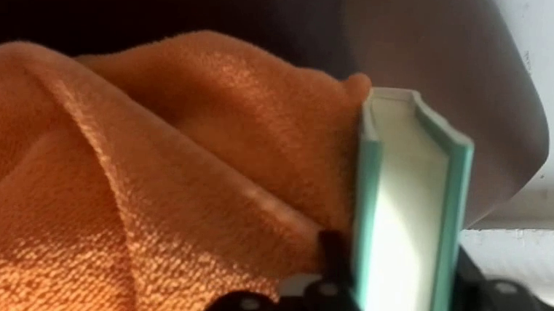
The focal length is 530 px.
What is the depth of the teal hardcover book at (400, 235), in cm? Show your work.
Physical size ≈ 2.7 cm
Edge pixels: (354, 234), (459, 237)
Size in the image = √((459 − 354)² + (237 − 234)²) = 105 px
Distance = focal length × physical size / size in the image = 530 × 2.7 / 105 = 13.6 cm
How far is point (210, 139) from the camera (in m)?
0.166
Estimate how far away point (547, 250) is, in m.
0.650
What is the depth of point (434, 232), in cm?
13.9
